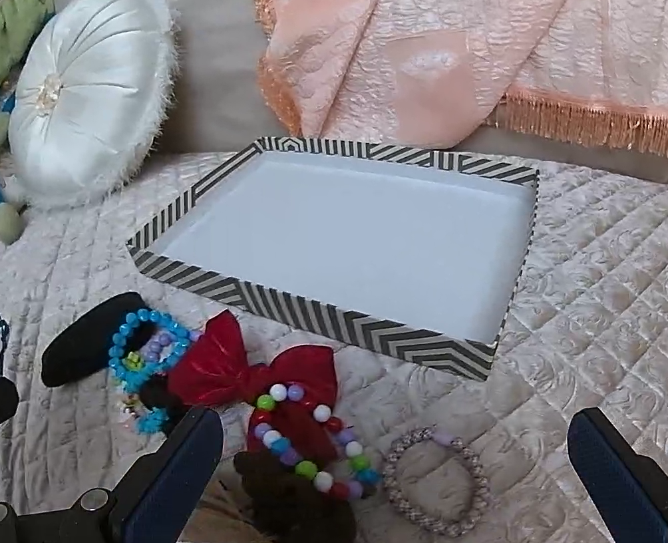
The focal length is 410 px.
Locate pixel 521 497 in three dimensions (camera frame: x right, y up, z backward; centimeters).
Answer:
(9.3, -11.5, -17.0)

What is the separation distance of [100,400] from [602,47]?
571 mm

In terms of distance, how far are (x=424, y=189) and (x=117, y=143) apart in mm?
420

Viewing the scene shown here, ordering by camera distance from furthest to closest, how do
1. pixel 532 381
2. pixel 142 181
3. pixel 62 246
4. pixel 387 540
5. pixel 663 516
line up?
1. pixel 142 181
2. pixel 62 246
3. pixel 532 381
4. pixel 387 540
5. pixel 663 516

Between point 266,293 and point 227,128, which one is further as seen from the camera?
point 227,128

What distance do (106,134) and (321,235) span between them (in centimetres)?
37.1

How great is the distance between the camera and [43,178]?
513mm

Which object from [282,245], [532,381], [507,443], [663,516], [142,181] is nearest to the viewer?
[663,516]

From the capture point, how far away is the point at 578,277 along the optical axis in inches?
11.17

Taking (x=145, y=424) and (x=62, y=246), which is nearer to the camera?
(x=145, y=424)

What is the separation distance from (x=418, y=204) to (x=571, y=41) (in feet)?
0.837

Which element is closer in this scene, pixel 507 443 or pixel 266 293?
pixel 507 443

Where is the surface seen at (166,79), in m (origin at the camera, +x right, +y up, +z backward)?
(-0.243, 0.270, -0.502)

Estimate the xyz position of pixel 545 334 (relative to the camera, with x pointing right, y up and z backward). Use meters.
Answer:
(0.142, -0.042, -0.250)

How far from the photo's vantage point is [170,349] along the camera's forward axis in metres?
0.292

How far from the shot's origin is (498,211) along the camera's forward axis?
1.184 ft

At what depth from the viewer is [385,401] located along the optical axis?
0.232 m

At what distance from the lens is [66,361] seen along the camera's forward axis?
0.855 ft

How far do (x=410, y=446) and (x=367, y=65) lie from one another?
431 mm

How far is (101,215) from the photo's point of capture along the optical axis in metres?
0.502

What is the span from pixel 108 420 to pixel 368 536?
0.632 feet

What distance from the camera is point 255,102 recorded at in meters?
0.573

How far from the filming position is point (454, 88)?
415mm
